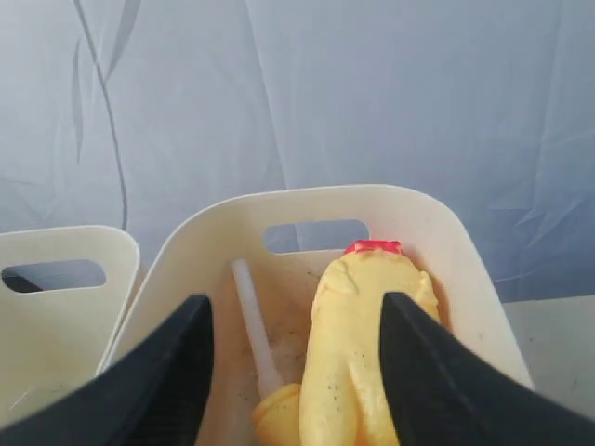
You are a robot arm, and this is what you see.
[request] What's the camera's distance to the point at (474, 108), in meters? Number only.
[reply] 0.410
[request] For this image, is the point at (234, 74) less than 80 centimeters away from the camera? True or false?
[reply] True.
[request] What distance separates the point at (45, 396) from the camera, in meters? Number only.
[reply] 0.373
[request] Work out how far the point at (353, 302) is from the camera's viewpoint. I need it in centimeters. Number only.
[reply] 27.3
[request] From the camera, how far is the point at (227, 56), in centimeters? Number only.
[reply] 39.7
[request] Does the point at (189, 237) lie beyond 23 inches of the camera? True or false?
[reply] False.
